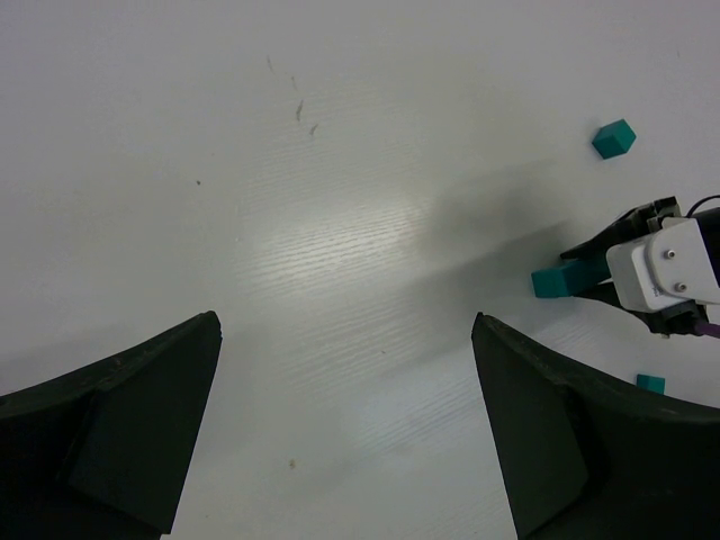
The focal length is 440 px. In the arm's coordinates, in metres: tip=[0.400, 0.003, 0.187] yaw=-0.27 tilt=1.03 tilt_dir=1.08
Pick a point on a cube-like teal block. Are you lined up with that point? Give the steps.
Cube-like teal block: pixel (615, 137)
Spot straight below the gripper: (268, 324)
Offset right in the picture ≈ 0.333 m
Offset up in the picture ≈ 0.179 m
Picture right, in the arm's axes = (cos(yaw), sin(yaw)) = (cos(-0.27), sin(-0.27)) = (0.964, -0.267)
Picture up, in the arm's axes = (-sin(yaw), cos(yaw)) = (0.267, 0.964)
Move = offset right × picture right + offset up × picture up = 0.333 × (0.964, -0.267) + 0.179 × (0.267, 0.964) = (0.369, 0.084) m
New position = tip + move = (0.400, 0.003) + (0.369, 0.084) = (0.769, 0.087) m
Distance to move = √(0.369² + 0.084²) = 0.378 m
Lined up (within 0.02 m)? 0.378 ≥ 0.02, so no
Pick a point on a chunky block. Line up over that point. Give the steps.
Chunky block: pixel (566, 280)
Spot straight below the gripper: (268, 324)
Offset right in the picture ≈ 0.254 m
Offset up in the picture ≈ 0.035 m
Picture right, in the arm's axes = (cos(yaw), sin(yaw)) = (cos(-0.27), sin(-0.27)) = (0.964, -0.267)
Picture up, in the arm's axes = (-sin(yaw), cos(yaw)) = (0.267, 0.964)
Move = offset right × picture right + offset up × picture up = 0.254 × (0.964, -0.267) + 0.035 × (0.267, 0.964) = (0.254, -0.034) m
New position = tip + move = (0.400, 0.003) + (0.254, -0.034) = (0.654, -0.031) m
Distance to move = √(0.254² + (-0.034)²) = 0.256 m
Lined up to begin with (within 0.02 m)? 0.256 ≥ 0.02, so no
